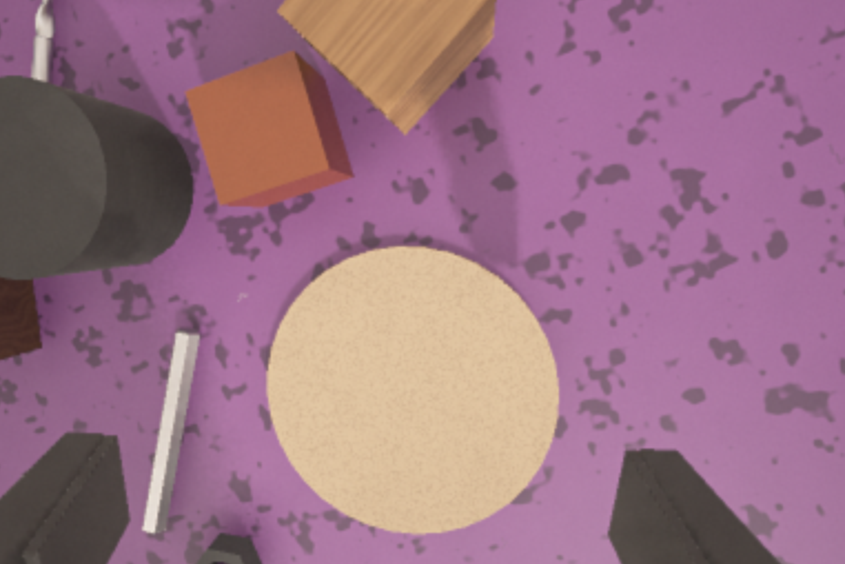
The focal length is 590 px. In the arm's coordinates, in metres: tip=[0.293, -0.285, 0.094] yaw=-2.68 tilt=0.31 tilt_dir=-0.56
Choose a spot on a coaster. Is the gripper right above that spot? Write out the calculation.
Coaster: pixel (413, 389)
Going straight down, the gripper lands at: (407, 390)
Error right in the picture: about 0.002 m
Error up in the picture: about 0.001 m
Picture right, in the arm's axes = (cos(yaw), sin(yaw)) = (cos(-2.68), sin(-2.68)) = (-0.895, -0.445)
Picture up, in the arm's axes = (-sin(yaw), cos(yaw)) = (0.445, -0.895)
Move = error right * picture right + error up * picture up = 0.002 * (-0.895, -0.445) + 0.001 * (0.445, -0.895) = (-0.001, -0.002) m
Goal = tip + move = (0.293, -0.285) + (-0.001, -0.002) = (0.292, -0.287) m
Length of the move = sqrt((-0.001)^2 + (-0.002)^2) = 0.002 m
Lined up (within 0.02 m)? 0.002 < 0.02, so yes
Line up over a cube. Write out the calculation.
Cube: pixel (269, 132)
Going straight down, the gripper lands at: (407, 390)
Error right in the picture: about -0.035 m
Error up in the picture: about 0.074 m
Picture right, in the arm's axes = (cos(yaw), sin(yaw)) = (cos(-2.68), sin(-2.68)) = (-0.895, -0.445)
Picture up, in the arm's axes = (-sin(yaw), cos(yaw)) = (0.445, -0.895)
Move = error right * picture right + error up * picture up = -0.035 * (-0.895, -0.445) + 0.074 * (0.445, -0.895) = (0.064, -0.051) m
Goal = tip + move = (0.293, -0.285) + (0.064, -0.051) = (0.357, -0.336) m
Length of the move = sqrt(0.064^2 + (-0.051)^2) = 0.082 m
Already lined up (within 0.02 m)? 0.082 >= 0.02, so no
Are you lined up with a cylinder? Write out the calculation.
Cylinder: pixel (56, 180)
Going straight down, the gripper lands at: (407, 390)
Error right in the picture: about -0.086 m
Error up in the picture: about 0.059 m
Picture right, in the arm's axes = (cos(yaw), sin(yaw)) = (cos(-2.68), sin(-2.68)) = (-0.895, -0.445)
Picture up, in the arm's axes = (-sin(yaw), cos(yaw)) = (0.445, -0.895)
Move = error right * picture right + error up * picture up = -0.086 * (-0.895, -0.445) + 0.059 * (0.445, -0.895) = (0.103, -0.015) m
Goal = tip + move = (0.293, -0.285) + (0.103, -0.015) = (0.396, -0.300) m
Length of the move = sqrt(0.103^2 + (-0.015)^2) = 0.104 m
Lined up (within 0.02 m)? 0.104 >= 0.02, so no
